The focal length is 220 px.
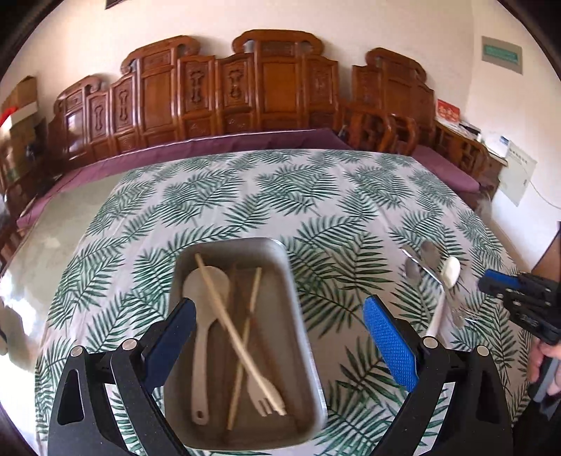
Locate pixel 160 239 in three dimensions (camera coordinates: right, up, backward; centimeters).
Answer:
(-19.2, -0.1, -30.8)

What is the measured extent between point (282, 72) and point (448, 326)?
1.271m

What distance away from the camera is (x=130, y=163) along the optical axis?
0.828 metres

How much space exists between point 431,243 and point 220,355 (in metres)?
0.344

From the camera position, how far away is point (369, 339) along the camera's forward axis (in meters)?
0.205

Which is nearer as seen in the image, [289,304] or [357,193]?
[289,304]

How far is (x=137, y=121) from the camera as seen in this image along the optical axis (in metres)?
0.917

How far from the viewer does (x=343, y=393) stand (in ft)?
0.535

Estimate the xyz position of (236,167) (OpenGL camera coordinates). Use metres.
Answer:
(-0.104, 0.169, -0.487)

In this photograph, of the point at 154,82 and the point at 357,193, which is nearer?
the point at 357,193

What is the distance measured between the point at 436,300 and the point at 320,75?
123.7 cm

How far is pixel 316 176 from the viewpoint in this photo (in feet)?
1.510

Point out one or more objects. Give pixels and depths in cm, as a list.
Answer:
- spoon [205, 298]: 21.6 cm
- fork [259, 395]: 16.0 cm
- bench [280, 91]: 98.0 cm
- wooden couch [259, 88]: 95.9 cm
- tray [242, 246]: 24.0 cm

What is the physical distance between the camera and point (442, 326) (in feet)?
0.673

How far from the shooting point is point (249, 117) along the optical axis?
3.387 ft

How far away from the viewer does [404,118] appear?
67.2 cm

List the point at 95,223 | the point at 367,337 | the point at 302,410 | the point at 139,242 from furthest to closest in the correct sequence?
the point at 95,223 > the point at 139,242 > the point at 367,337 > the point at 302,410

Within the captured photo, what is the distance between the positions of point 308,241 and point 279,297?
103mm
